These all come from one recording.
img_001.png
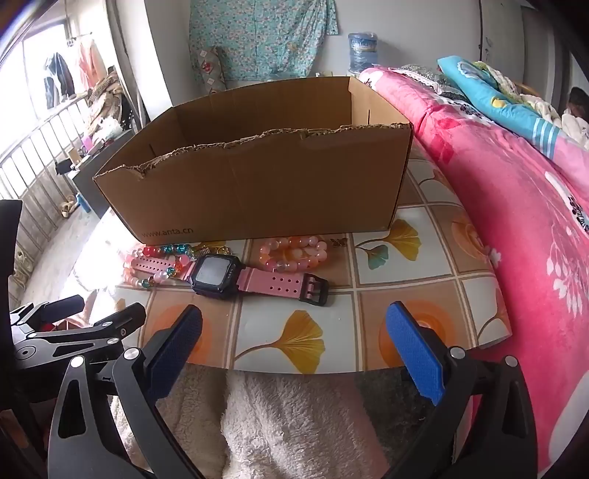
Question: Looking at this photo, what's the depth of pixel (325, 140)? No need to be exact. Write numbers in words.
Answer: Fourteen centimetres

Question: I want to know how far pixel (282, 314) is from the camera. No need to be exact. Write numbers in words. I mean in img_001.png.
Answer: Seventeen centimetres

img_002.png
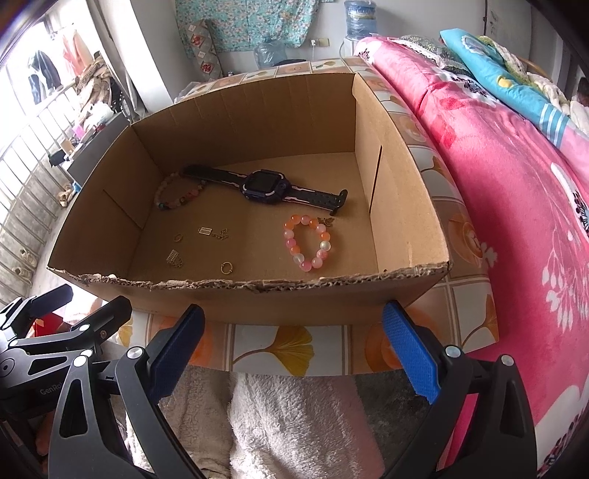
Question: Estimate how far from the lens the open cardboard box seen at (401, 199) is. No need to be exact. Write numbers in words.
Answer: Thirteen centimetres

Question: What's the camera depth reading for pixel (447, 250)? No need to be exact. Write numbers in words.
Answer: Eight centimetres

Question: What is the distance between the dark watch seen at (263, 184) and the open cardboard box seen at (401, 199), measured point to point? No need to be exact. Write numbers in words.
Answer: Seventeen centimetres

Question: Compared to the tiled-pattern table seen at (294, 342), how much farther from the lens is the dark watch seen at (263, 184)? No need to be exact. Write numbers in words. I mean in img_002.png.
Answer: Eight centimetres

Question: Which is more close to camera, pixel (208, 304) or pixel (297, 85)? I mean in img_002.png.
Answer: Pixel (208, 304)

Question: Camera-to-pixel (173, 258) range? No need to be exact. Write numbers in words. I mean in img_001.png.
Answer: Twenty-two centimetres

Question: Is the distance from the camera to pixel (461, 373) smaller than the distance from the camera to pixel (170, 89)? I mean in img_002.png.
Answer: Yes

